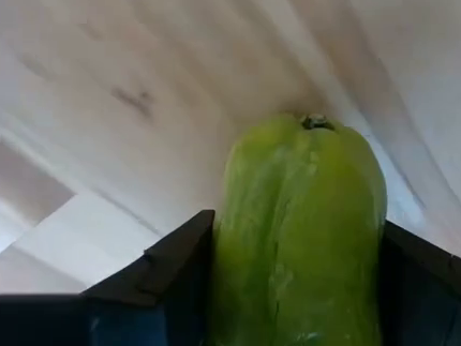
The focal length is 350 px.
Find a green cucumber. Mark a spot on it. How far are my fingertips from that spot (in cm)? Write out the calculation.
Where the fingertips would meet: at (292, 228), depth ≈ 11.0 cm
Green cucumber: at (302, 239), depth ≈ 7.7 cm
Forward = object depth - fingertip depth = 7.7 - 11.0 = -3.3 cm
Right of the fingertips ≈ -0.1 cm
Down from the fingertips ≈ -0.3 cm
Straight-line distance = sqrt(forward^2 + right^2 + down^2) = sqrt((-3.3)^2 + (-0.1)^2 + (-0.3)^2) = 3.3 cm
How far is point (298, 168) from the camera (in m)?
0.080
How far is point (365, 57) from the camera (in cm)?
10.1
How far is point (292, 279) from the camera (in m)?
0.077
